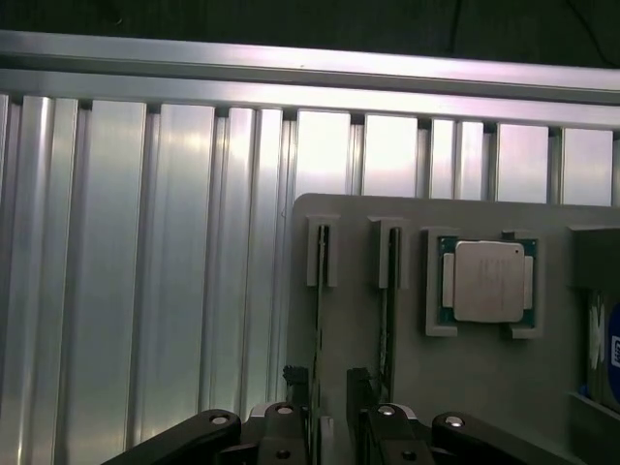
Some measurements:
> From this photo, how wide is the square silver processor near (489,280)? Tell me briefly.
Looks like 0.037 meters.
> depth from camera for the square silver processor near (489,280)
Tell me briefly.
I'd say 0.201 meters.
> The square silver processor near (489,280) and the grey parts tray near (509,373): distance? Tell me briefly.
I'd say 0.058 meters.
